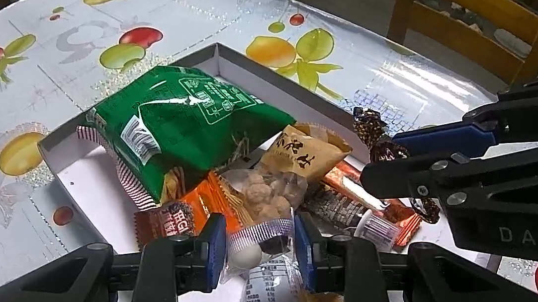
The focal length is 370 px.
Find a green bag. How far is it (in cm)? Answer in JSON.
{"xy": [178, 123], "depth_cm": 23.4}
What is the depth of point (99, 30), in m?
0.45
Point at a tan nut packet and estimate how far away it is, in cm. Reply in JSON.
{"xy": [308, 150], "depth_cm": 23.4}
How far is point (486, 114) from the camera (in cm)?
15.3
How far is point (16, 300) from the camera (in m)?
0.06
